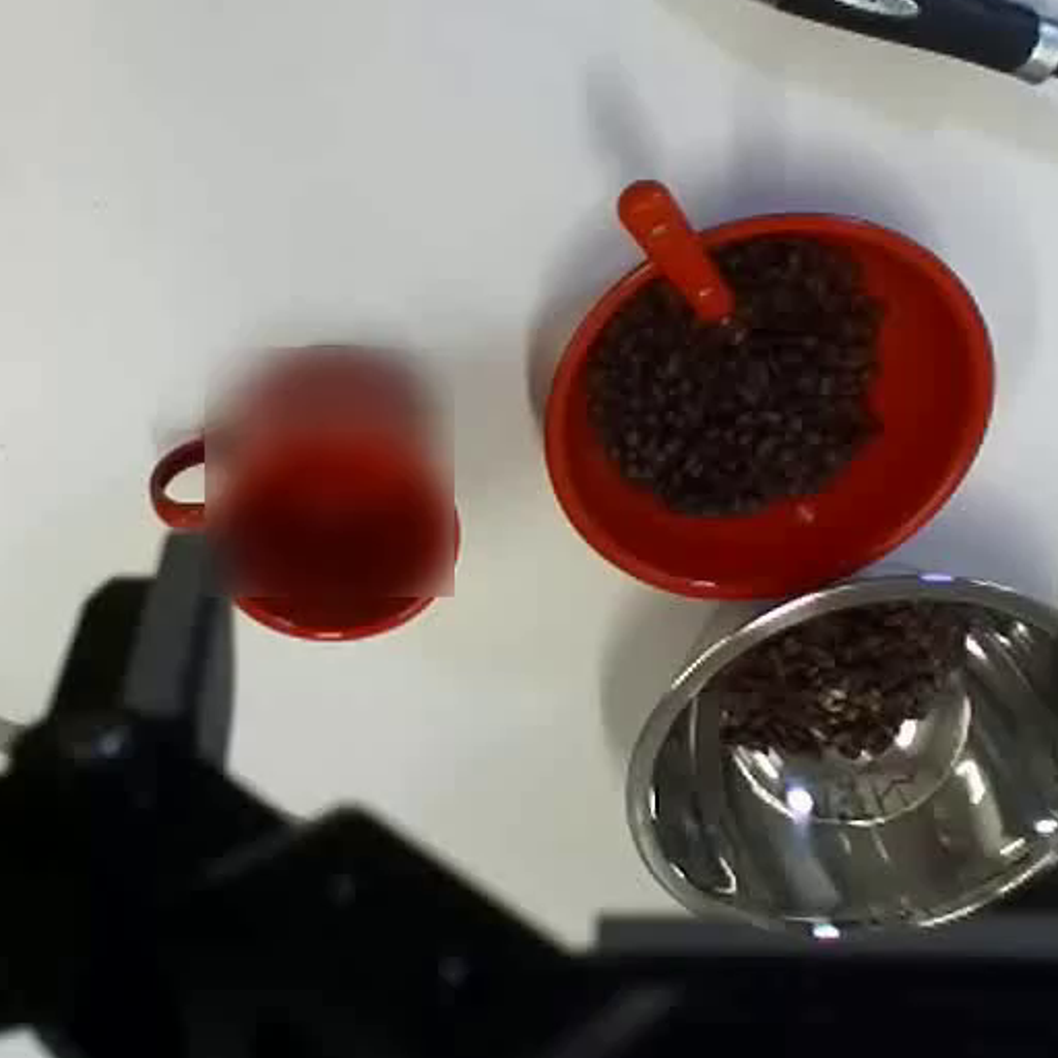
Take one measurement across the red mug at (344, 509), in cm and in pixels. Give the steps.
True size ≈ 11.5 cm
Opposite edges: (238, 392), (429, 602)
Size in the image = √((429 - 238)² + (602 - 392)²) = 284 px
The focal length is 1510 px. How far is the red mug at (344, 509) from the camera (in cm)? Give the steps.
Depth = focal length · true size / size in the image = 1510 · 11.5 / 284 = 61.1 cm
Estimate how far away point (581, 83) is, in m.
0.551
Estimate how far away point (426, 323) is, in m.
0.599
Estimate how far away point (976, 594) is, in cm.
61.4
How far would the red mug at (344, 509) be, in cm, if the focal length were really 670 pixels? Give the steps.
Depth = focal length · true size / size in the image = 670 · 11.5 / 284 = 27.1 cm
